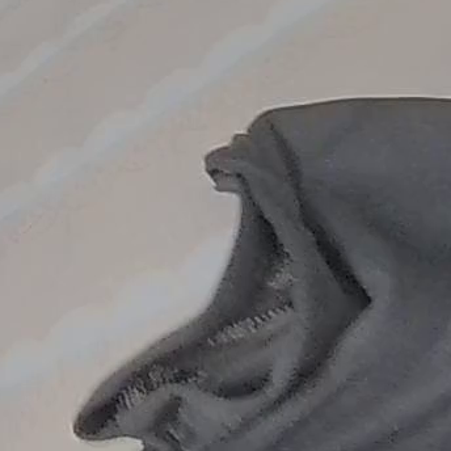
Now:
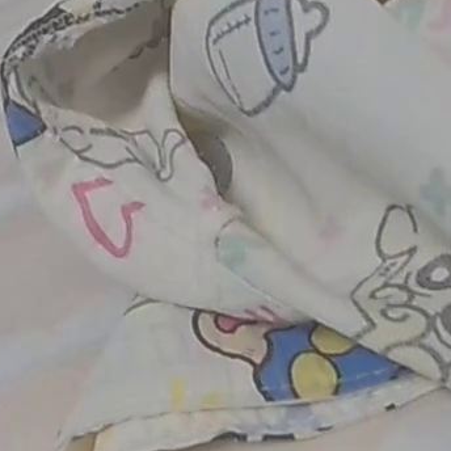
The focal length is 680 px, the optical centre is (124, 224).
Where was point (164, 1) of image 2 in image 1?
out of view
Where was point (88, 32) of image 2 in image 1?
out of view
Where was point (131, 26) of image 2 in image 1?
out of view
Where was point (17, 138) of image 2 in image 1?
out of view
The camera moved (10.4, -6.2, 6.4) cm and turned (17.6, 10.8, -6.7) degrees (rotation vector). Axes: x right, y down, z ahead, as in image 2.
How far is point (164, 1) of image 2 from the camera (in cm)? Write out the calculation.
Match in image 1: out of view, so can't triangulate
Estimated depth: about 16.4 cm
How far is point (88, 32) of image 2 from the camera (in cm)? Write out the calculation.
Match in image 1: out of view, so can't triangulate
Estimated depth: about 16.1 cm
